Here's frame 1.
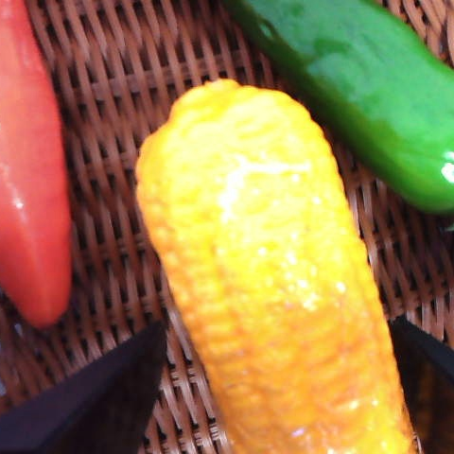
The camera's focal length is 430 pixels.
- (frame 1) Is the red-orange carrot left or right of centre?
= left
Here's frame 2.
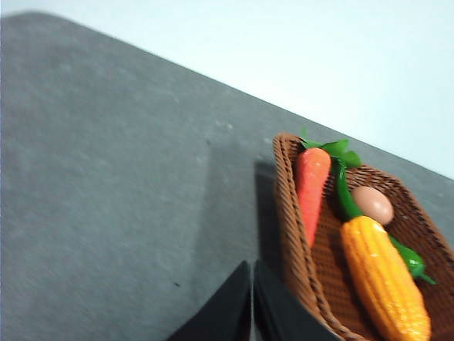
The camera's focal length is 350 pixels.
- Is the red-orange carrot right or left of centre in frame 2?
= right
